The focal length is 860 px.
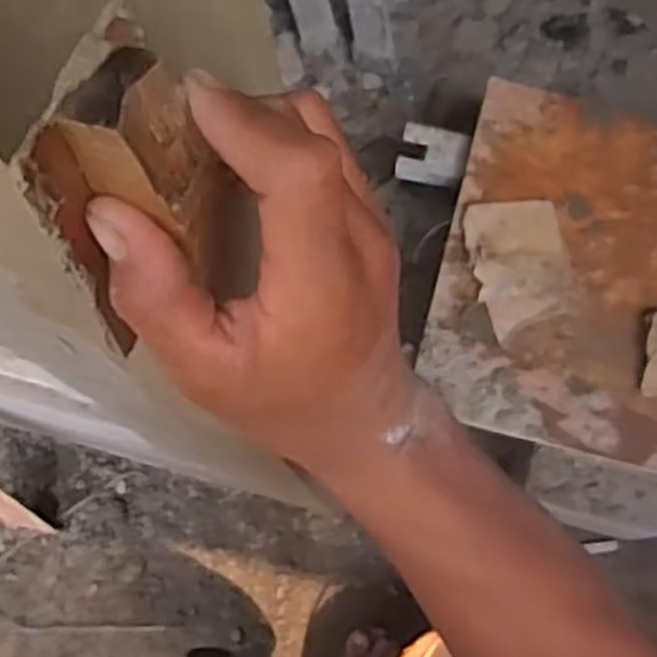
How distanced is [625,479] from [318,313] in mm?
1038

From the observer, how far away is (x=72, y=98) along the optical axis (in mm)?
227

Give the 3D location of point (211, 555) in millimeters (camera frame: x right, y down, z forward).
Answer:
(-183, 361, 1417)

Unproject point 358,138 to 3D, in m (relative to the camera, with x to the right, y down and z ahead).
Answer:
(0.061, -0.366, 1.641)

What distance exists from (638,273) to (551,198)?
0.165m

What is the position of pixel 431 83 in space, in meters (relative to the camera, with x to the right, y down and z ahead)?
(0.201, -0.473, 1.635)

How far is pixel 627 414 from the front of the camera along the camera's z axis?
1.160 meters

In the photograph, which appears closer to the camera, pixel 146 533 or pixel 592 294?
pixel 592 294

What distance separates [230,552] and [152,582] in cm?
13.2

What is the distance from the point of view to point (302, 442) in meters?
0.297

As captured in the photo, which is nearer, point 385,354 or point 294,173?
point 294,173

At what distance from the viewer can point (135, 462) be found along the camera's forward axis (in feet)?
4.747

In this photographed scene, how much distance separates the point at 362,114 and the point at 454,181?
426 mm

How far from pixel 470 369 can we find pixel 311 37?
2.576 ft

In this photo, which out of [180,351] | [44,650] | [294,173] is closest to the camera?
[294,173]

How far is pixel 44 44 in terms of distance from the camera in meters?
0.220

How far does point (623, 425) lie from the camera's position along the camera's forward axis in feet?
3.790

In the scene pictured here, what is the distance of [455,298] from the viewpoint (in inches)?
46.34

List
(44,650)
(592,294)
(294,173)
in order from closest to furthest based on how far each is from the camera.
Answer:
(294,173) < (592,294) < (44,650)

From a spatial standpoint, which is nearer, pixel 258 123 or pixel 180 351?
pixel 258 123

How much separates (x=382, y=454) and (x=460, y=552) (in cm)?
4.9

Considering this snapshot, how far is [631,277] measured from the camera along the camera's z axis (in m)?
1.182

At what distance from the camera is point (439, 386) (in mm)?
1151
